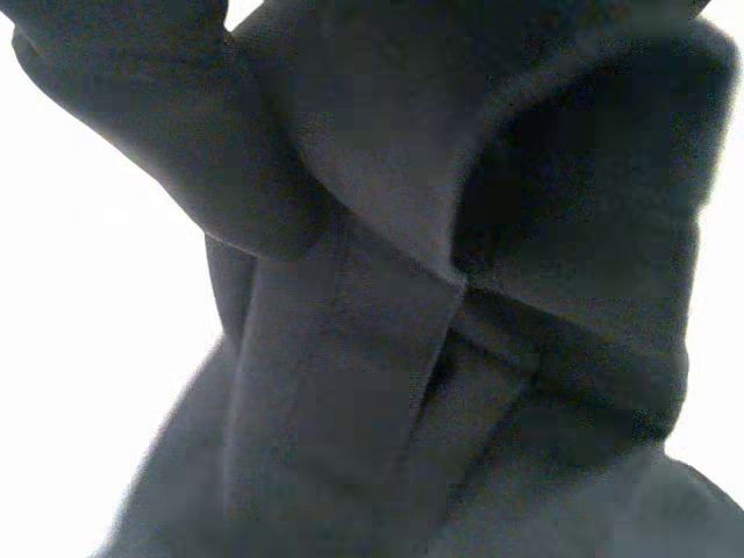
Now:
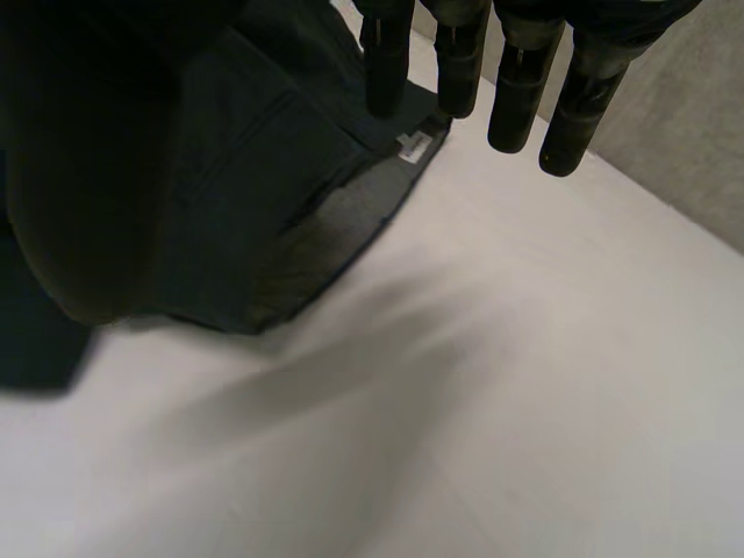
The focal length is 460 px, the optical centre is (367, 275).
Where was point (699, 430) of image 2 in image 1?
out of view
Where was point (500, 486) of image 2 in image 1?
out of view
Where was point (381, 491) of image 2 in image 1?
out of view
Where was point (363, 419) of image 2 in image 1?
out of view
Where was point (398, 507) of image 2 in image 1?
out of view
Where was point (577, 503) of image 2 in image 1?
out of view
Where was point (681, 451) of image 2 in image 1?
out of view
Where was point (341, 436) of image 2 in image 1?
out of view
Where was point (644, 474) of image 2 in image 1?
out of view
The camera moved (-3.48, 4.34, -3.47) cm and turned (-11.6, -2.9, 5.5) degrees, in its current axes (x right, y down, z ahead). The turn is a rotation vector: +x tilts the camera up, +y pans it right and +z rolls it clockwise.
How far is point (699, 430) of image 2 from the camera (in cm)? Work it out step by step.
Same point in image 1: out of view, so can't triangulate
Depth ≈ 26.7 cm
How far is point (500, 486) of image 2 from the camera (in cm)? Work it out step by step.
Same point in image 1: out of view, so can't triangulate
Depth ≈ 19.8 cm
